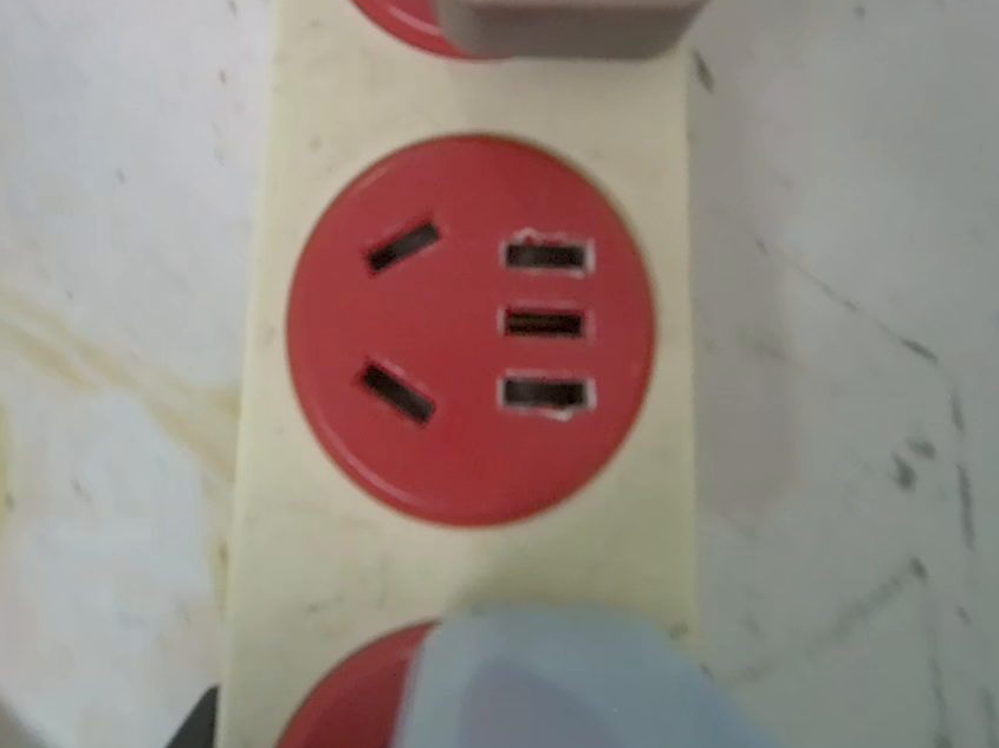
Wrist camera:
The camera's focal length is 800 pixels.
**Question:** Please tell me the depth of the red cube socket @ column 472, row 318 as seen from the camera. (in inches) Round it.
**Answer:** Looks like 3 inches.

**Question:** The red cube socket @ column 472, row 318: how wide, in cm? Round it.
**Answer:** 4 centimeters

